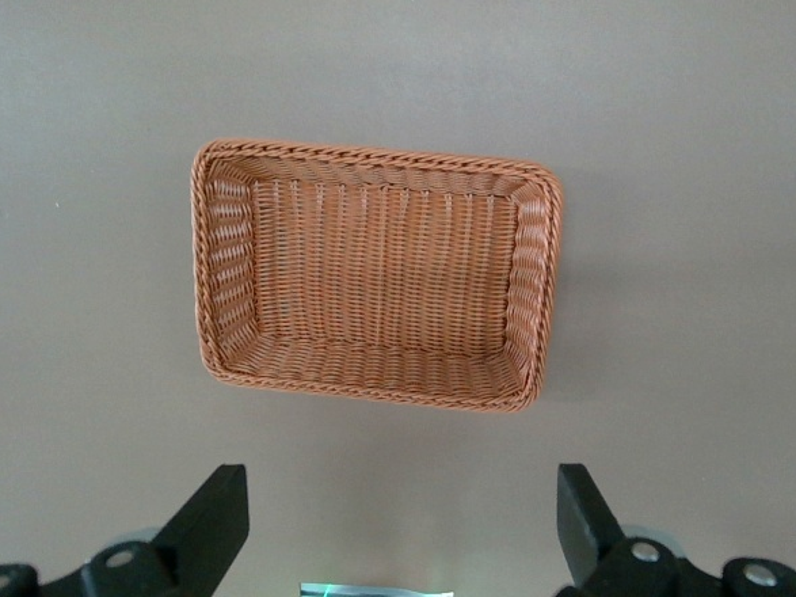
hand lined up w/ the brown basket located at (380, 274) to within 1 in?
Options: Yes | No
No
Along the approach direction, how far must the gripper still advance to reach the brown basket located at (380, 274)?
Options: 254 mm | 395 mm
395 mm
